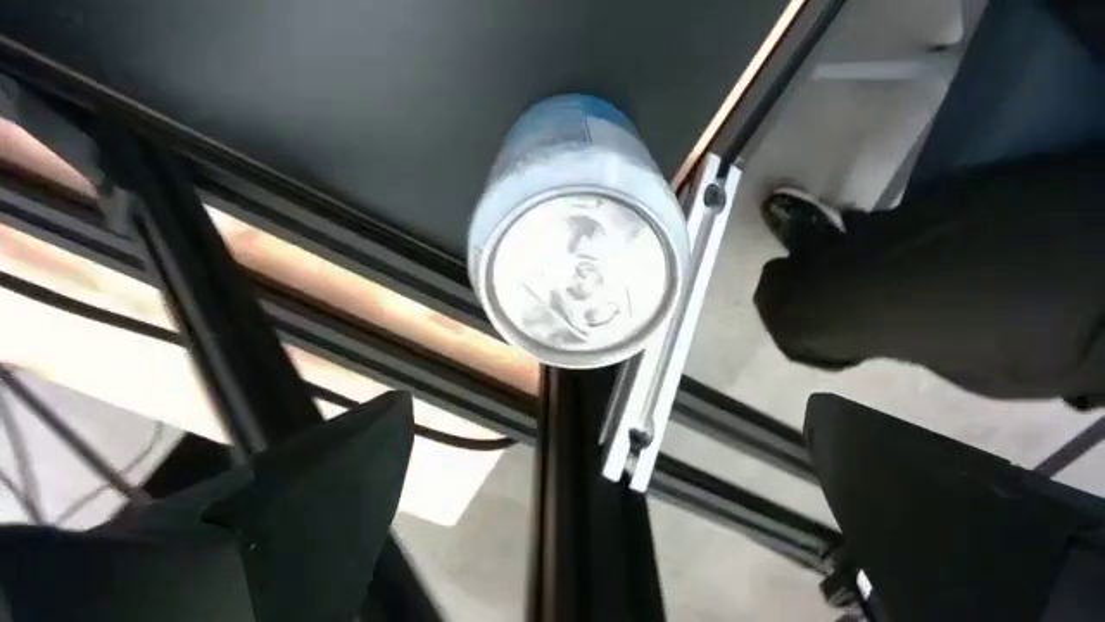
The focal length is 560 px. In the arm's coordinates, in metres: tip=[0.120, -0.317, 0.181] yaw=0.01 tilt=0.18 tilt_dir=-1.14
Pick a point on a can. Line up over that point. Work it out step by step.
Can: pixel (577, 230)
Spot straight below the gripper: (587, 321)
Error right in the image ≈ -0.003 m
Error up in the image ≈ 0.023 m
Image right, in the arm's axes = (cos(yaw), sin(yaw)) = (cos(0.01), sin(0.01)) = (1.000, 0.010)
Image up, in the arm's axes = (-sin(yaw), cos(yaw)) = (-0.010, 1.000)
Move = error right * image right + error up * image up = -0.003 * (1.000, 0.010) + 0.023 * (-0.010, 1.000) = (-0.003, 0.023) m
Goal = tip + move = (0.120, -0.317) + (-0.003, 0.023) = (0.117, -0.294) m
Distance to move = sqrt((-0.003)^2 + 0.023^2) = 0.023 m
Lined up before the move (within 0.02 m)? 0.023 >= 0.02, so no
